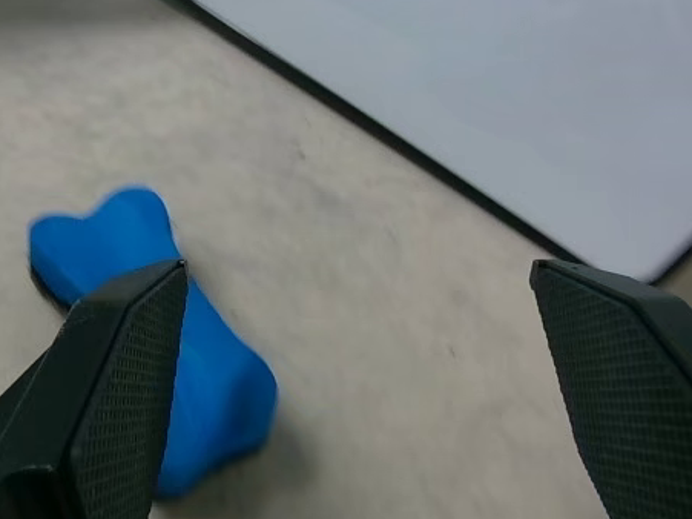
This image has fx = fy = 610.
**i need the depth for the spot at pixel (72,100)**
The spot at pixel (72,100) lies at roughly 20.0 cm from the camera.

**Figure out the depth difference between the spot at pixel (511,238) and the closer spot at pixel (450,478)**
Seen from the camera, the spot at pixel (511,238) lies further off than the spot at pixel (450,478) by about 5.9 cm.

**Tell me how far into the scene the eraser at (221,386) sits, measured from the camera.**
The camera sees the eraser at (221,386) at a depth of 12.7 cm.

